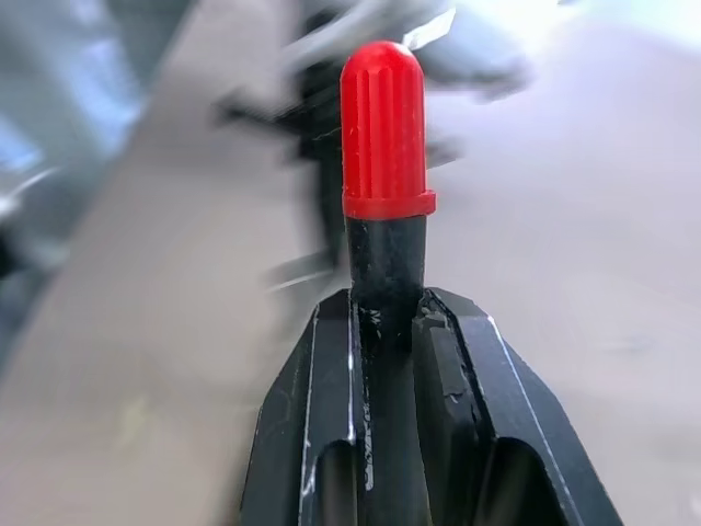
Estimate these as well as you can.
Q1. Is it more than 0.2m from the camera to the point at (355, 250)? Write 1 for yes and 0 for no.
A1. 0

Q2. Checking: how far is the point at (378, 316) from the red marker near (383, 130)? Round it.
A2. ~0.04m

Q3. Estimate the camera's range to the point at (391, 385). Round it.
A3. ~0.09m

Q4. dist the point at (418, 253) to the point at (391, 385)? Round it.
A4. ~0.03m

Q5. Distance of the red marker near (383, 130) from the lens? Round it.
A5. ~0.08m

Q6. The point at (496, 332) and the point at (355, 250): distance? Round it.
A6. ~0.03m

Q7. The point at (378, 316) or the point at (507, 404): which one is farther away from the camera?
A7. the point at (378, 316)

